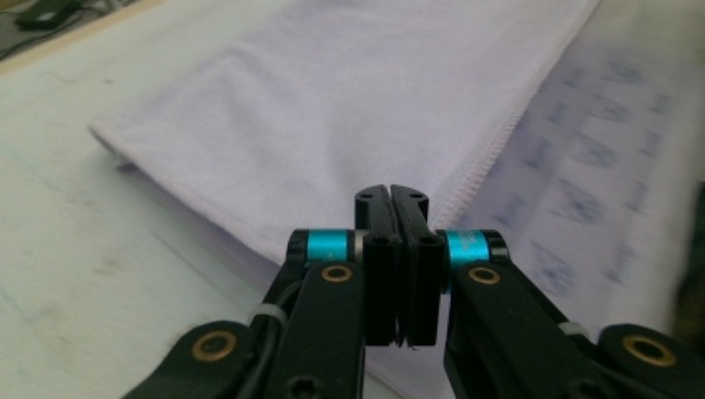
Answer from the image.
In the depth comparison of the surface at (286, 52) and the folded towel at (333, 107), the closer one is the folded towel at (333, 107).
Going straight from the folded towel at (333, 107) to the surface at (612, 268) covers 0.201 meters.
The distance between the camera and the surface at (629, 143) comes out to 0.245 meters.
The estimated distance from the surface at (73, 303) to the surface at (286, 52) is 0.240 meters.
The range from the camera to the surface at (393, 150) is 0.235 meters.
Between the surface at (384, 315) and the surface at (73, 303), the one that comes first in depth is the surface at (384, 315).
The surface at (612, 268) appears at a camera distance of 0.191 meters.
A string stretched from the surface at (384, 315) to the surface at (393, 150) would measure 0.164 meters.
